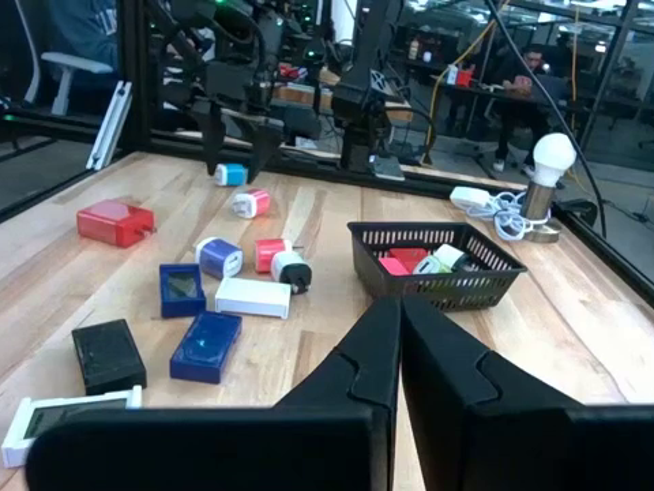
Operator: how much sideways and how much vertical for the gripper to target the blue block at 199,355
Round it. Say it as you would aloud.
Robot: left: thirteen centimetres; down: twelve centimetres
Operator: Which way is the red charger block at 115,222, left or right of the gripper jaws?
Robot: left
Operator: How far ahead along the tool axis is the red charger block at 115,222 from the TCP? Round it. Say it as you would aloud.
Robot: thirty-two centimetres
